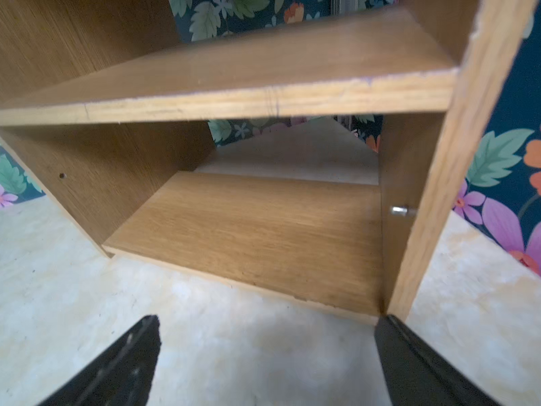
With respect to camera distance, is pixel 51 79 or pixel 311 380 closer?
pixel 311 380

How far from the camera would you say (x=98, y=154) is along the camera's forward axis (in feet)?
0.821

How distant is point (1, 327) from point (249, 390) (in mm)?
273

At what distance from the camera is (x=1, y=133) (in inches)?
6.91

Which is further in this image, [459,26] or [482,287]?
[482,287]

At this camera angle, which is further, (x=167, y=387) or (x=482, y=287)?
(x=482, y=287)

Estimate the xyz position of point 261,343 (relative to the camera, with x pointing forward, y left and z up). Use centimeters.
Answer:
(18.6, 0.8, -10.6)

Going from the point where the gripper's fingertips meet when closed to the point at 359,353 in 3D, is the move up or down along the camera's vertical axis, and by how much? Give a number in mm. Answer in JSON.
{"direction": "down", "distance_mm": 55}

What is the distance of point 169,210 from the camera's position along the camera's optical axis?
0.953 feet

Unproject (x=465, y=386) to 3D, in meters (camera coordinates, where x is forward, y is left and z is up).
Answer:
(0.064, -0.052, -0.046)

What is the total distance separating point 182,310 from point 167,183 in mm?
191

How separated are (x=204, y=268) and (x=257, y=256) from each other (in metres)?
0.053

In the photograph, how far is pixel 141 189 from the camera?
30.7 centimetres

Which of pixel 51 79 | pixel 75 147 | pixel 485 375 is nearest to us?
pixel 485 375

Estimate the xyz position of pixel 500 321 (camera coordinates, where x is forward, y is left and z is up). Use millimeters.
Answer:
(184, -175, -85)

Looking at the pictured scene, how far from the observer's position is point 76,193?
231 mm

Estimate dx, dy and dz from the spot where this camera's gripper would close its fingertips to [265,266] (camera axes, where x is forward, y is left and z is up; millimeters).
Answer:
(118, 1, -6)

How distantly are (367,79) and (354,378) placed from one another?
0.584ft

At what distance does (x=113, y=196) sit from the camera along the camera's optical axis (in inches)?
10.61

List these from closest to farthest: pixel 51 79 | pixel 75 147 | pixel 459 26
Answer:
pixel 459 26 < pixel 51 79 < pixel 75 147

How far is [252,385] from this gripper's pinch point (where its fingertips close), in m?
0.103

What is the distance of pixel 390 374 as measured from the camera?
0.089m

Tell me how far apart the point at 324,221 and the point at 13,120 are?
0.269 metres

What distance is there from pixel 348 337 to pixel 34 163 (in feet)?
1.007

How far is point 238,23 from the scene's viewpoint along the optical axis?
1.295 feet

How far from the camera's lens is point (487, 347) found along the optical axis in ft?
0.564

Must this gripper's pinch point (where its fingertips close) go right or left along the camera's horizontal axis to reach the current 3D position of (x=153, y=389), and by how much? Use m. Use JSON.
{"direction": "left", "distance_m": 0.086}
